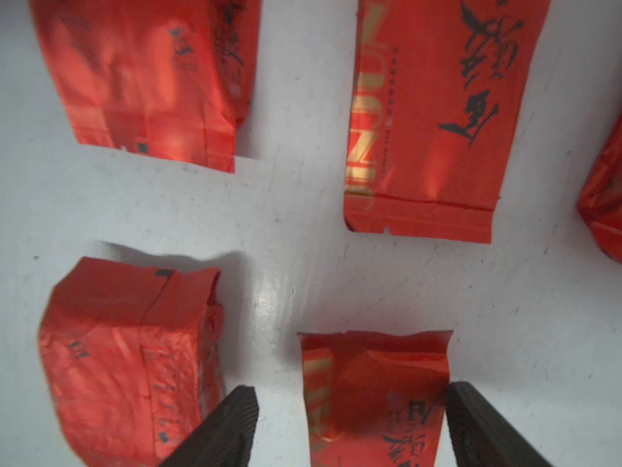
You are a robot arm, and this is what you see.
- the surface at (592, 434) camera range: 0.106 m
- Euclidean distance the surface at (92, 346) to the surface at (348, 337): 0.089 m
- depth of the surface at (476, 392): 0.078 m
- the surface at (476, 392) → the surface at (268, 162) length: 0.099 m
